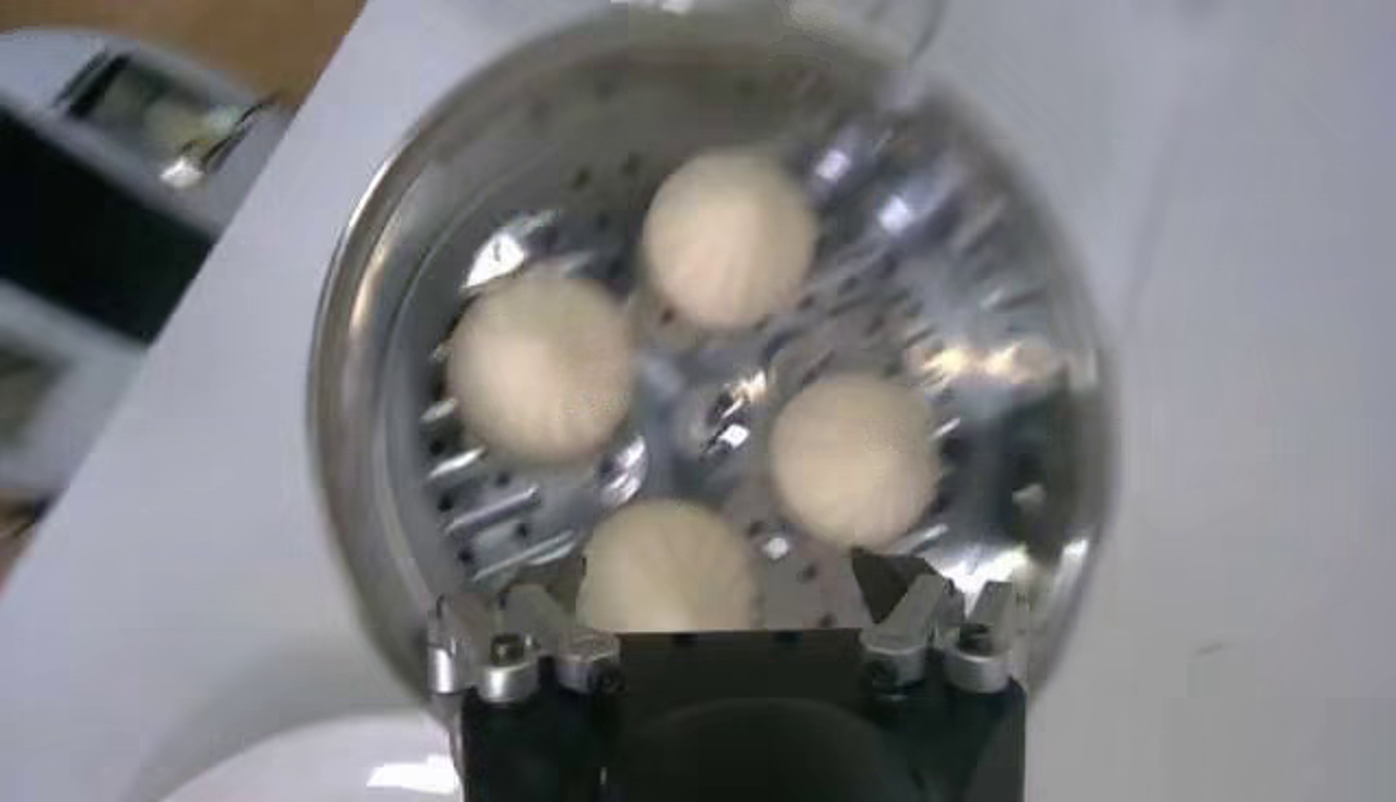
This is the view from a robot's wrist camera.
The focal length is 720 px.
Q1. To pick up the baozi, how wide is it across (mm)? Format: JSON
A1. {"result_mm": 74}

